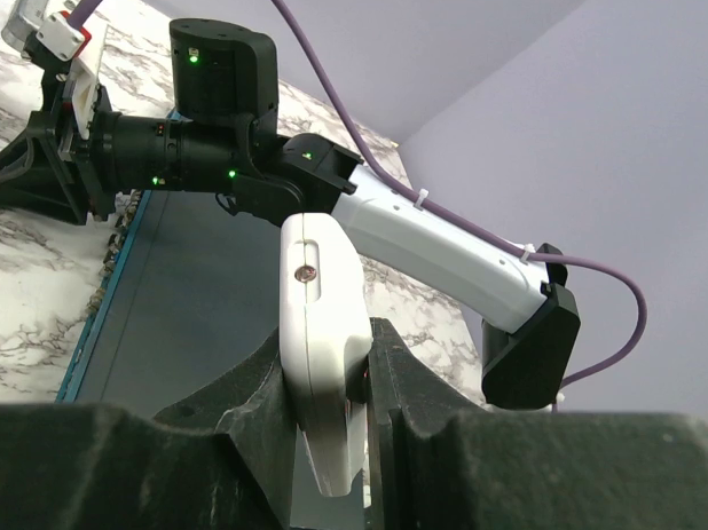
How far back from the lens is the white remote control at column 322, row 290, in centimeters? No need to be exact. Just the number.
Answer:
10
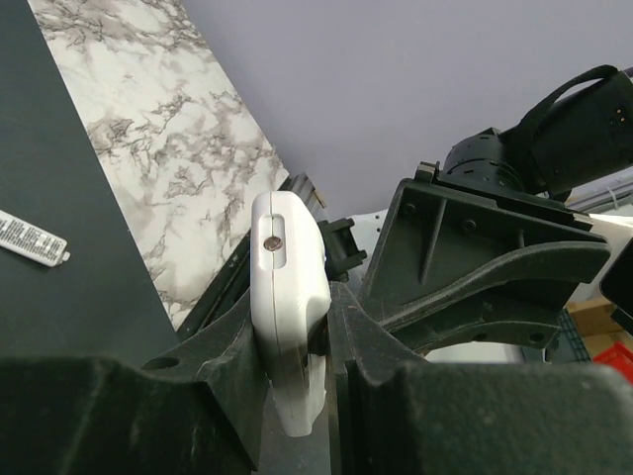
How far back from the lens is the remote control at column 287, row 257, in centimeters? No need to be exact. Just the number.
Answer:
10
